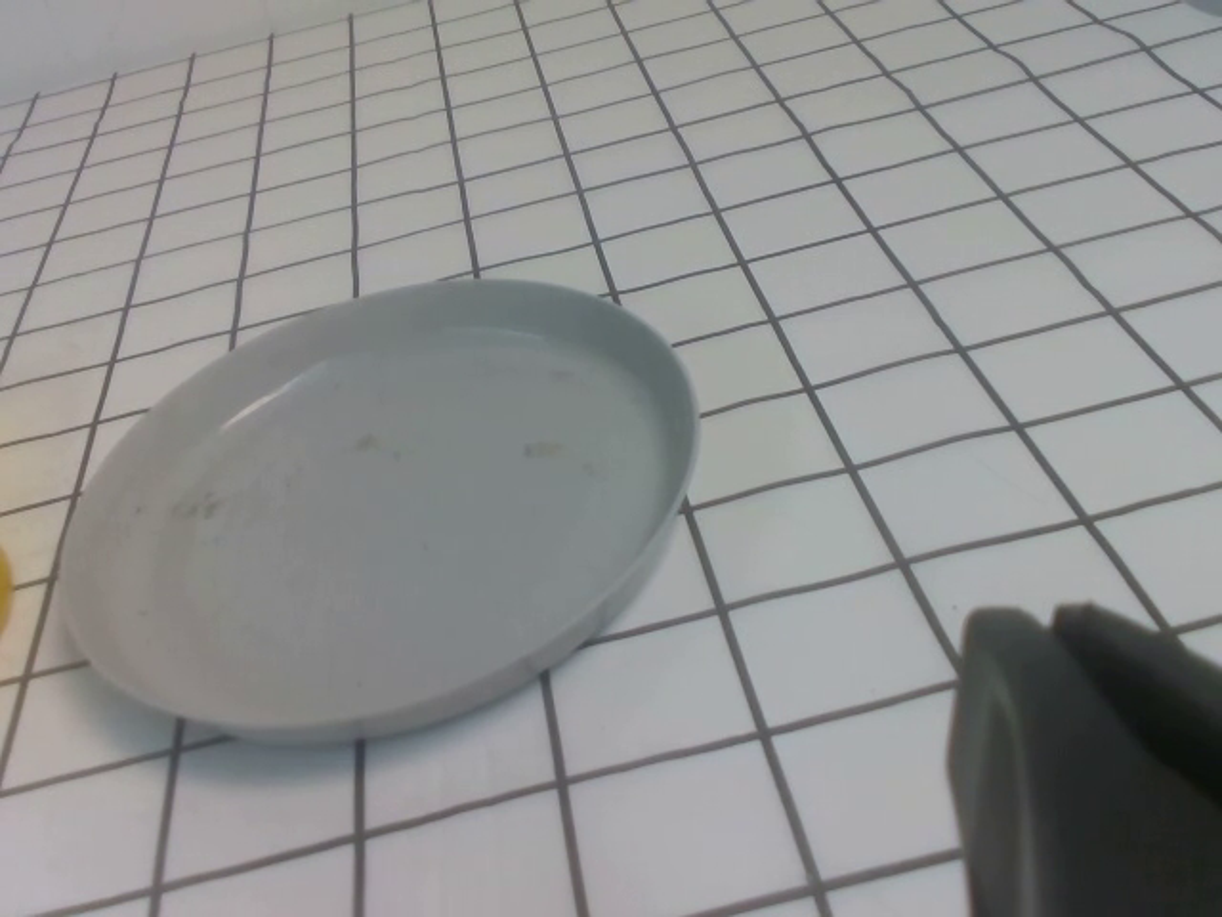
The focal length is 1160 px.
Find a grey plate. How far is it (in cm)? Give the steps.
Pixel: (380, 516)
Endpoints: (65, 620), (695, 410)
Apparent size = √((695 - 65)² + (620 - 410)²) = 664 px
Real size ≈ 18.7 cm
Distance from the camera = focal length · real size / apparent size = 1160 · 18.7 / 664 = 32.7 cm
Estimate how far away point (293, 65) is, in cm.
65.1
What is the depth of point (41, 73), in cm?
68.0
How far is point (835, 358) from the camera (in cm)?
37.4
